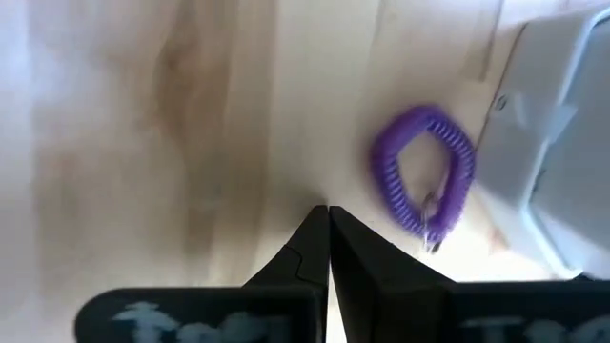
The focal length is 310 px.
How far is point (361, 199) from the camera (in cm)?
11.5
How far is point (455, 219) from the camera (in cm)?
12.8
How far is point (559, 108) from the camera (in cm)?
10.6
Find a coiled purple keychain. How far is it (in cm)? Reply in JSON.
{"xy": [424, 118], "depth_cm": 11.2}
